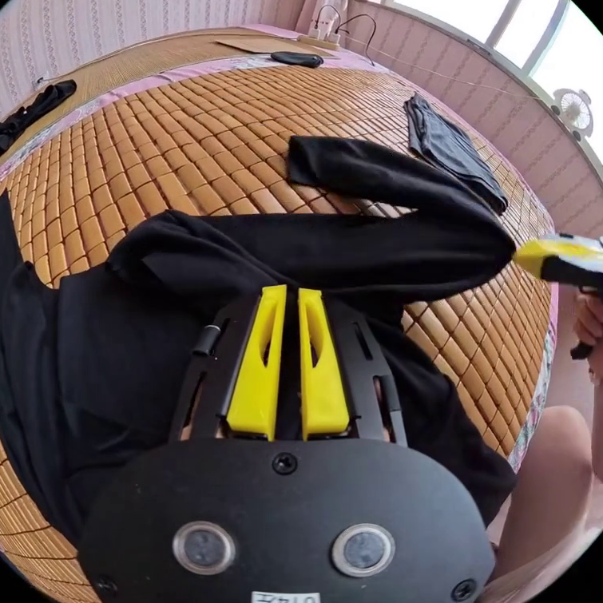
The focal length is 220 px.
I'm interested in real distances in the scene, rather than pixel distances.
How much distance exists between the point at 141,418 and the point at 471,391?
1.111 feet

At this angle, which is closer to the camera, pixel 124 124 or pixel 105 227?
pixel 105 227

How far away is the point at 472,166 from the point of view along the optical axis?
409mm

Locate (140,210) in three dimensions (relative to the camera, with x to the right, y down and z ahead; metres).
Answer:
(-0.183, -0.101, 0.202)

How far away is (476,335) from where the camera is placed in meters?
0.242

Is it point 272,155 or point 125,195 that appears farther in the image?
point 272,155

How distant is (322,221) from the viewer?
0.236 m

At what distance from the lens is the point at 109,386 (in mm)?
138

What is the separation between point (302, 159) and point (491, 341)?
0.365 meters

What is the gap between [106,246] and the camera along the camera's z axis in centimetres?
18.1

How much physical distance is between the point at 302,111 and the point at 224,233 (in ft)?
1.102

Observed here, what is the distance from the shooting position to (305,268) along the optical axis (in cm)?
21.2

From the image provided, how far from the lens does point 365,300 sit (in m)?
0.206

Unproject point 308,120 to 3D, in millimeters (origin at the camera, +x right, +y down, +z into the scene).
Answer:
(16, -331, 330)

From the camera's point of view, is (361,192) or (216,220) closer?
(216,220)

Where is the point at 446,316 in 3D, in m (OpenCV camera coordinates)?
(0.175, 0.020, 0.240)

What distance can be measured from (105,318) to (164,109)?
0.404 metres

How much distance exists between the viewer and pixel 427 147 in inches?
14.18

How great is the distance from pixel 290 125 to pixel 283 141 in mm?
58

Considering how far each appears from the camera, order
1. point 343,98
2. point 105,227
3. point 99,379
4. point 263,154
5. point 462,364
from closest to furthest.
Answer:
point 99,379, point 105,227, point 462,364, point 263,154, point 343,98

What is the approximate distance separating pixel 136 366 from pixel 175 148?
0.956 ft

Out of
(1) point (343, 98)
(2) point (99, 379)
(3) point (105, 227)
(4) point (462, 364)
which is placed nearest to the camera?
(2) point (99, 379)

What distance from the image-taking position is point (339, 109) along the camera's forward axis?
14.81 inches
